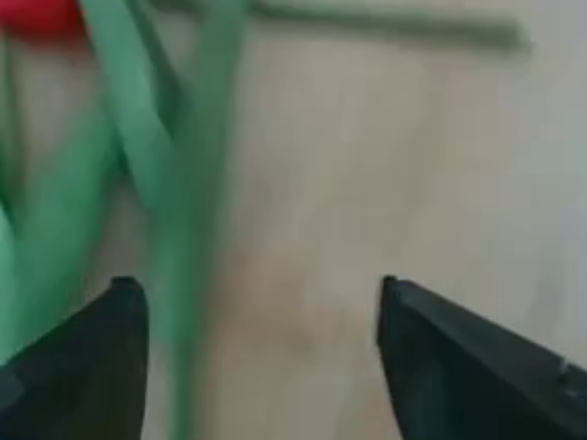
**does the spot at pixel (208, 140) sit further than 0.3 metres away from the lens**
No.

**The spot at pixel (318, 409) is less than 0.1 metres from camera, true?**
No.

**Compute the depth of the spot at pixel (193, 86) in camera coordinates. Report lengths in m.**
Roughly 0.161 metres.

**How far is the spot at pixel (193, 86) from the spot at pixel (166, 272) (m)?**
Roughly 0.046 metres.

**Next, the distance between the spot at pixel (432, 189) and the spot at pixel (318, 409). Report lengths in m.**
Roughly 0.057 metres.

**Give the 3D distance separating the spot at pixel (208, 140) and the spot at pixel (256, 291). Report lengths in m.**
Roughly 0.037 metres.

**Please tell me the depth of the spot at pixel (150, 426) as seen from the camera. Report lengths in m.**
Roughly 0.149 metres.

